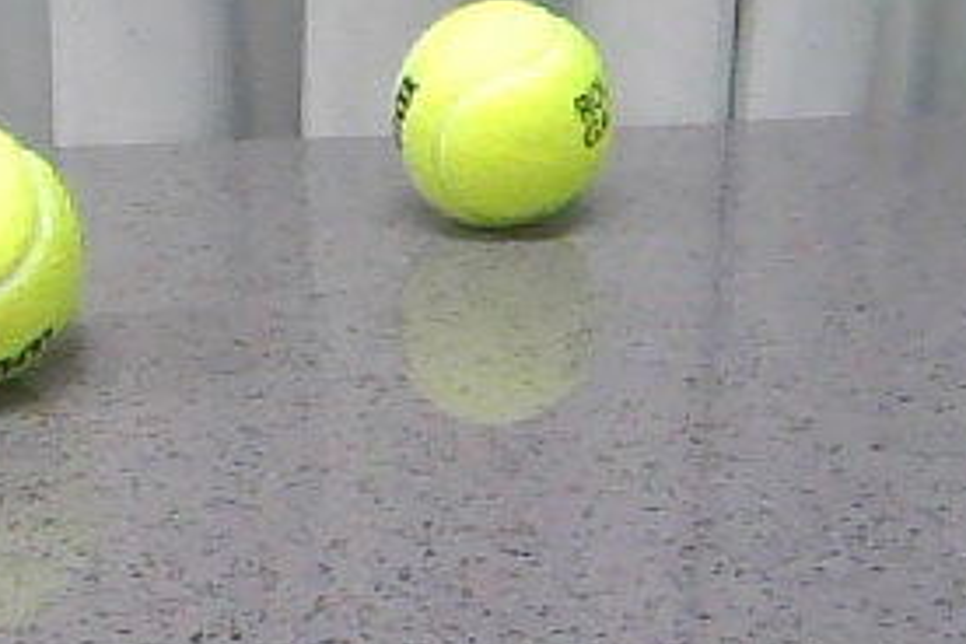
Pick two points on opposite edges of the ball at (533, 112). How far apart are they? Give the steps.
True size ≈ 6.2 cm
Opposite edges: (393, 112), (610, 112)
Size in pixels = 610 - 393 = 217 px
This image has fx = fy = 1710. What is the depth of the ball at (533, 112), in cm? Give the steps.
Depth = focal length · true size / size in pixels = 1710 · 6.2 / 217 = 48.9 cm
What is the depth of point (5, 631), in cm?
30.1
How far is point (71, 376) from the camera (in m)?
0.410
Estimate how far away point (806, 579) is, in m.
0.310
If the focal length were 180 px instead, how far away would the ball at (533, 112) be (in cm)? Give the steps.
Depth = focal length · true size / size in pixels = 180 · 6.2 / 217 = 5.1 cm
